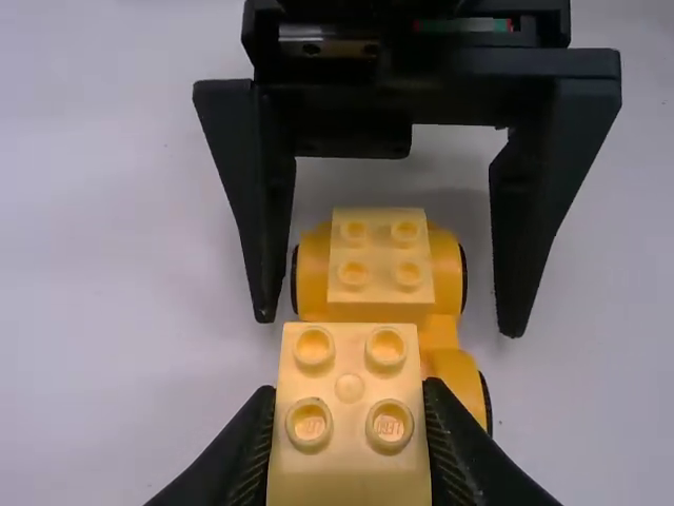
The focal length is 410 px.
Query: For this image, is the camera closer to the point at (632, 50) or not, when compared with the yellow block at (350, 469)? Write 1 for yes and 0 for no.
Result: 0
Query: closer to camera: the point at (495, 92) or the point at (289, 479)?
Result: point at (289, 479)
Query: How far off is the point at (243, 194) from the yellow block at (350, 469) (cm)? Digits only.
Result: 8.6
